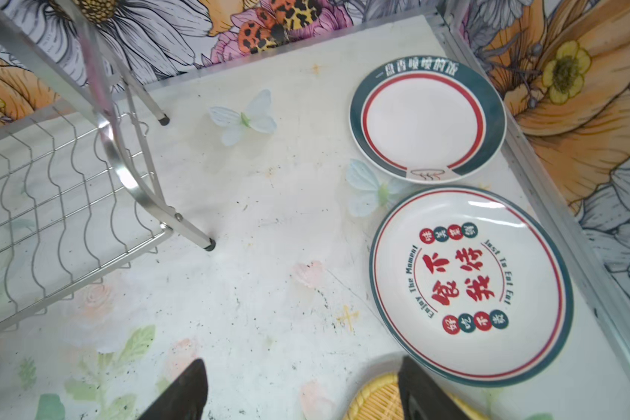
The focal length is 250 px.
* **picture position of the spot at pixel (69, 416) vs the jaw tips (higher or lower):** Lower
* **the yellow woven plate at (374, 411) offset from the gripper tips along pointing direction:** 8.2cm
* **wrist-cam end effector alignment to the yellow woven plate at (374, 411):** Right 6.8cm; down 17.1cm
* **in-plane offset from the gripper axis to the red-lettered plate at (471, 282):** Right 19.4cm; down 9.7cm
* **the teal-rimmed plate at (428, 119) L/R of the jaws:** Right
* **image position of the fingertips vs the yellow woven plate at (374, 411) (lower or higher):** Higher
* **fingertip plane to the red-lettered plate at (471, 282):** 17.3cm
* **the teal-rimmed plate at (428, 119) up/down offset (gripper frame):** Up 5.4cm
